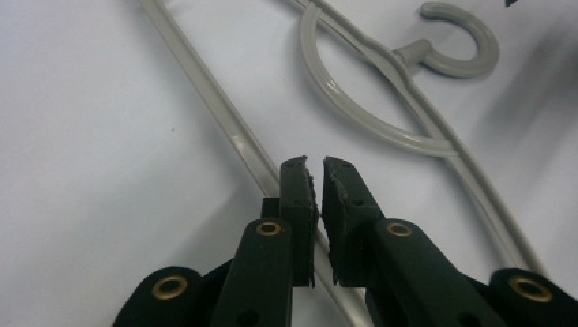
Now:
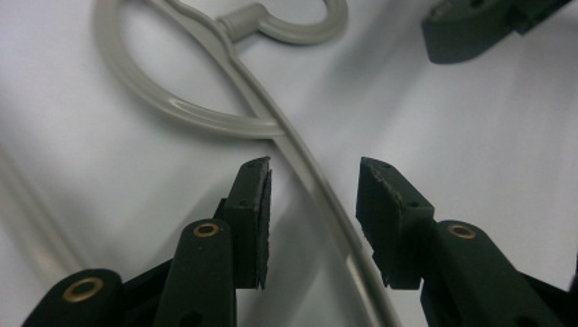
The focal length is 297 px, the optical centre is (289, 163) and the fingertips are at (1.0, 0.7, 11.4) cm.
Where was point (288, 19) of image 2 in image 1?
[447, 55]
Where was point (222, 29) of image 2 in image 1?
[400, 59]
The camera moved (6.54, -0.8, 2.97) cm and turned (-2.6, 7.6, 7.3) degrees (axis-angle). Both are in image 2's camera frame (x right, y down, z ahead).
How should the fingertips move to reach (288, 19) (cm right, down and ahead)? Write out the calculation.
In image 1: (447, 55)
Lens distortion: small
Without the rotation = (447, 55) rotated by (2.6, -7.6, -7.3) degrees = (387, 30)
Shift in x = 387 - 288 = 99 px
Pixels from centre = 387 - 289 = 98 px
Depth = (focal length × move right - pixels from centre × move ahead) / shift = (297 × 6.54 - 98 × 2.97) / 99 = (1942.38 - 291.06) / 99 = 1651.32 / 99 = 16.7 cm
Right of the camera = (x - centre x) × depth / focal length = (288 - 289) × 16.7 / 297 = -0.1 cm
Down from the camera = (y - centre y) × depth / focal length = (19 - 163) × 16.7 / 297 = -8.1 cm
From the fingertips = (right, down, depth) - fingertips = (-0.1, -8.1, 16.7) - (1.0, 0.7, 11.4) = (-1.1, -8.8, 5.3) cm
If I closed now, would that point be between the fingertips? no
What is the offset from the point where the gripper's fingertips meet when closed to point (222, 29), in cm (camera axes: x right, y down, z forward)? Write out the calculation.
In image 1: (400, 59)
Lens distortion: small
Without the rotation = (400, 59) rotated by (2.6, -7.6, -7.3) degrees = (344, 37)
Shift in x = 344 - 222 = 122 px
Pixels from centre = 344 - 289 = 55 px
Depth = (focal length × move right - pixels from centre × move ahead) / shift = (297 × 6.54 - 55 × 2.97) / 122 = (1942.38 - 163.35) / 122 = 1779.03 / 122 = 14.6 cm
Right of the camera = (x - centre x) × depth / focal length = (222 - 289) × 14.6 / 297 = -3.3 cm
Down from the camera = (y - centre y) × depth / focal length = (29 - 163) × 14.6 / 297 = -6.6 cm
From the fingertips = (right, down, depth) - fingertips = (-3.3, -6.6, 14.6) - (1.0, 0.7, 11.4) = (-4.3, -7.3, 3.2) cm
If I closed now, would that point be between the fingertips? no
